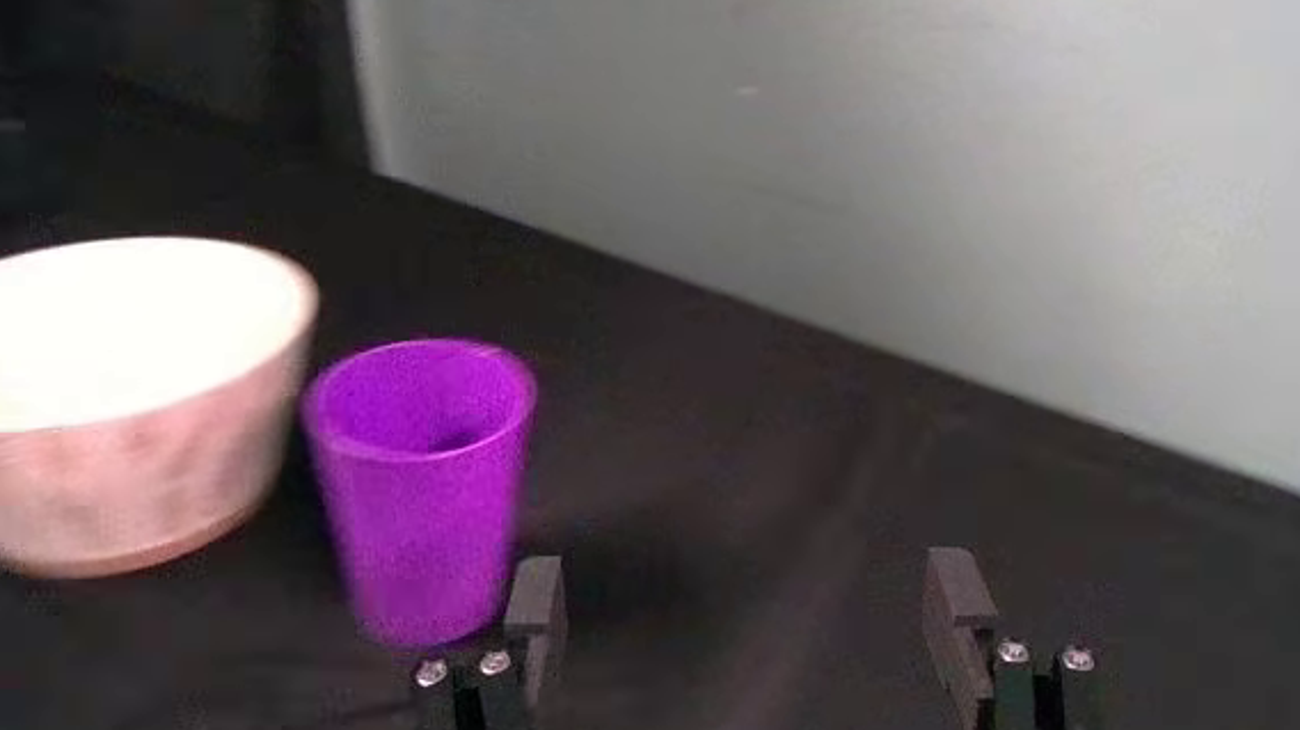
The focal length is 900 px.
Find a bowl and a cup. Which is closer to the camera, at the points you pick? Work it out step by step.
Bowl: at (127, 369), depth: about 36.4 cm
Cup: at (417, 422), depth: about 31.4 cm
Comparison: 31.4 < 36.4
Answer: cup
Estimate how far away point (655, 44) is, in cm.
84.3
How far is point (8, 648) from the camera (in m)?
0.27
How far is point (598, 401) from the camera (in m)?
0.43
